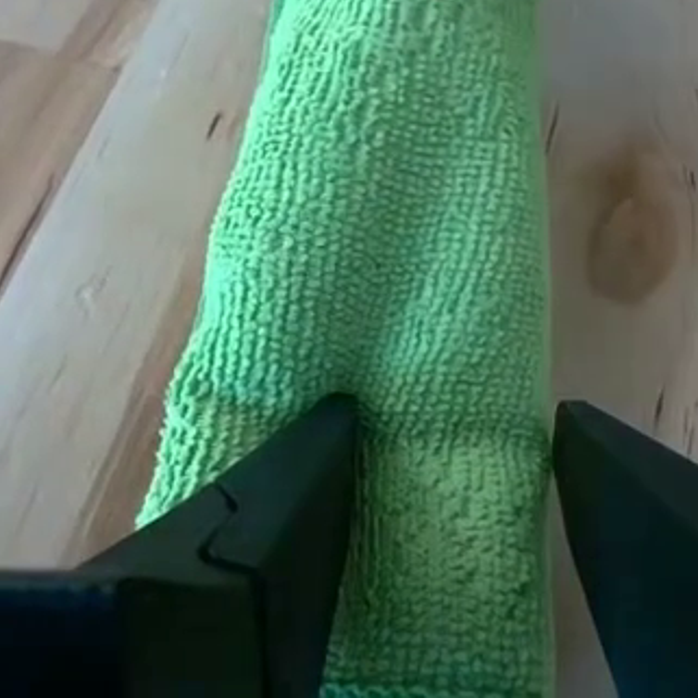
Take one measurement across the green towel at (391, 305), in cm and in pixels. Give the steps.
True span ≈ 5.5 cm
Opposite edges: (201, 305), (546, 305)
Span in pixels = 546 - 201 = 345 px
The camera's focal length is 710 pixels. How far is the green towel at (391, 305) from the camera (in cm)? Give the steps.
Depth = focal length · true span / span in pixels = 710 · 5.5 / 345 = 11.3 cm
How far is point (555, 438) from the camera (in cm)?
10.7
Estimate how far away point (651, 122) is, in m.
0.167
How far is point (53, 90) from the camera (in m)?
0.158
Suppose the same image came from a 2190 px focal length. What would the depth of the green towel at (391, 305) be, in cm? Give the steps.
Depth = focal length · true span / span in pixels = 2190 · 5.5 / 345 = 34.9 cm
